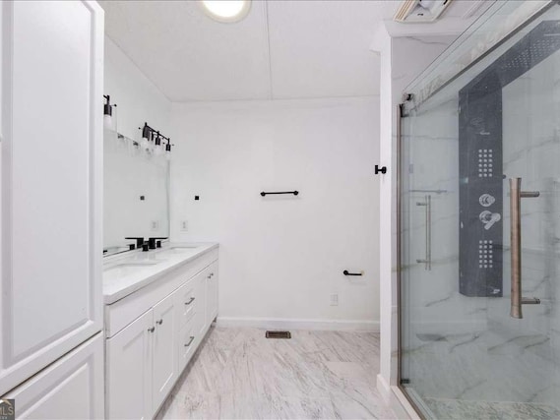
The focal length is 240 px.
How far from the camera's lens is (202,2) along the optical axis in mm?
1306

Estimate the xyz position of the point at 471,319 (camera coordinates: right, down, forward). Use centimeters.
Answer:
(97, 56, 130)

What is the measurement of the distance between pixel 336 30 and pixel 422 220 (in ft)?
4.26

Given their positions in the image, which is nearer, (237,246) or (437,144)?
(437,144)

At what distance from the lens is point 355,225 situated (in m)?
2.49

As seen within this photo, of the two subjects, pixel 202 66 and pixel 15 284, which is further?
pixel 202 66

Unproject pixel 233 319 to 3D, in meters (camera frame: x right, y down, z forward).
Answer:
(-0.49, 1.12, 2.46)

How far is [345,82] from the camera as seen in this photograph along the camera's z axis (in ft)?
7.22

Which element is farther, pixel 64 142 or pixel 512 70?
pixel 512 70

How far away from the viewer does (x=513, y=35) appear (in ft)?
3.76

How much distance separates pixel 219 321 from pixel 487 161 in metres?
2.46

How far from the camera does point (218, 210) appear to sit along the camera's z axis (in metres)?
2.51

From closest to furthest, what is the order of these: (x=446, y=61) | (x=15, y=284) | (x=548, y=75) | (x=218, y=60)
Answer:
(x=15, y=284), (x=548, y=75), (x=446, y=61), (x=218, y=60)

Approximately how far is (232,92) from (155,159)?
98 cm

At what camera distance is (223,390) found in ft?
5.03

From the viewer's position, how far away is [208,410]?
1.38 meters

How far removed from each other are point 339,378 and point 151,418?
1.19 meters

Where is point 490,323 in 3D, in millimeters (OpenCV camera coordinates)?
(1031, 559, 1263)

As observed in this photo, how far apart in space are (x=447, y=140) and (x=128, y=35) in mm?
2052

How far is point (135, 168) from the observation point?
1.91 m

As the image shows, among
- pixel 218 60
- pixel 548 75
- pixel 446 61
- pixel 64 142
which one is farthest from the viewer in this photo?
pixel 218 60

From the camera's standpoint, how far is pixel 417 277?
1495 millimetres

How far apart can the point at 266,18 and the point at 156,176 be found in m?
1.58
